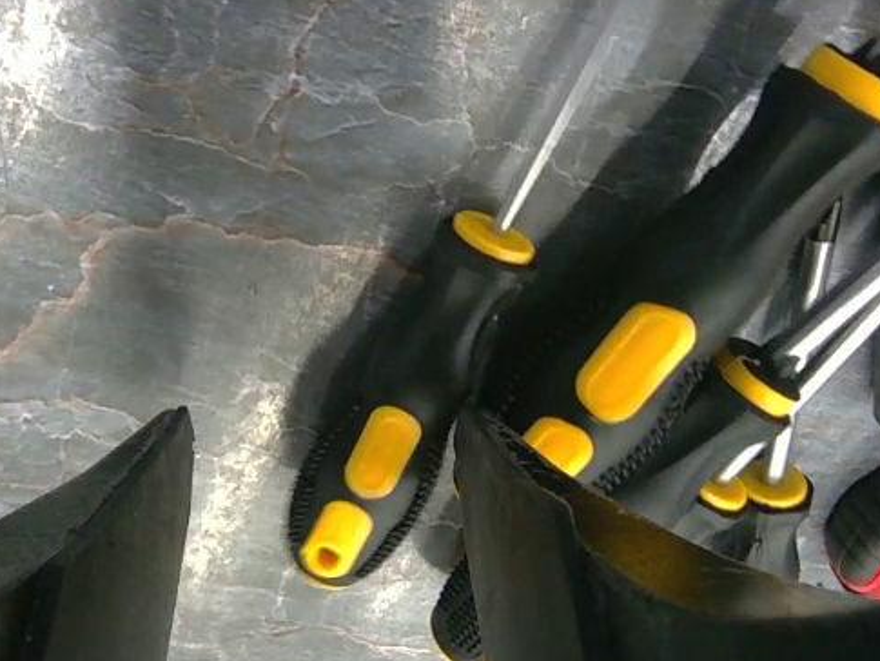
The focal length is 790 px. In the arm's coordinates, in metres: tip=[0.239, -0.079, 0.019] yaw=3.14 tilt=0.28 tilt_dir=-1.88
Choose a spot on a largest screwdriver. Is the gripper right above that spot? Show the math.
Largest screwdriver: pixel (828, 135)
Going straight down, the gripper lands at: (325, 427)
Gap right in the image: about 0.071 m
Gap up in the image: about 0.060 m
Image right, in the arm's axes = (cos(yaw), sin(yaw)) = (cos(3.14), sin(3.14)) = (-1.000, 0.002)
Image up, in the arm's axes = (-sin(yaw), cos(yaw)) = (-0.002, -1.000)
Move = gap right * image right + gap up * image up = 0.071 * (-1.000, 0.002) + 0.060 * (-0.002, -1.000) = (-0.071, -0.060) m
Goal = tip + move = (0.239, -0.079) + (-0.071, -0.060) = (0.168, -0.139) m
Length of the move = sqrt((-0.071)^2 + (-0.060)^2) = 0.093 m
Lined up (within 0.02 m)? 0.093 >= 0.02, so no
